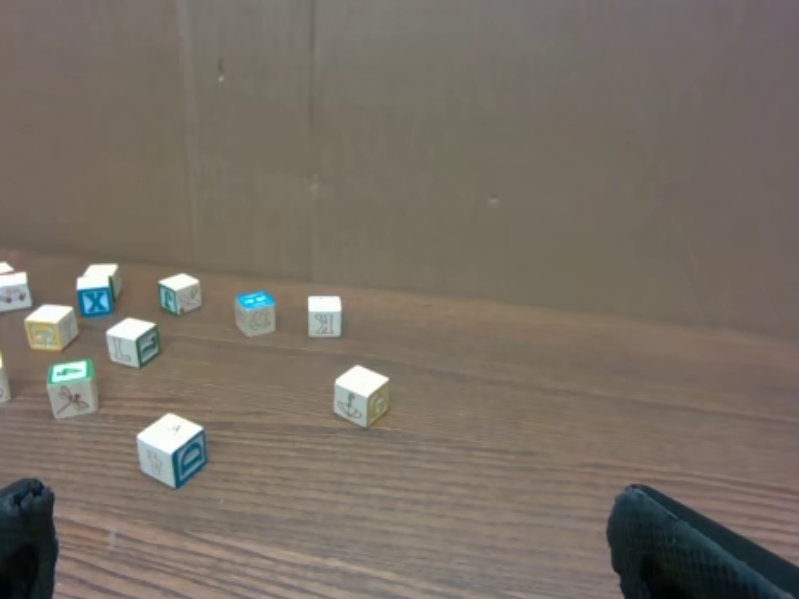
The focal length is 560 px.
Question: To grasp the block at (171, 446), what opening width is needed?
Answer: 1.7 in

Question: 3.1 in of clearance, enough for the white cube at (359, 386)?
Answer: yes

Question: Please estimate how far the pale cube at (71, 381) lies from the white cube at (359, 386).
Answer: 8.2 in

Question: Between the block at (171, 446) and the white cube at (359, 386), which is further from where the shot was taken?
Answer: the white cube

Question: How much distance separates the camera from the pale cube at (71, 381)?
Answer: 15.8 in

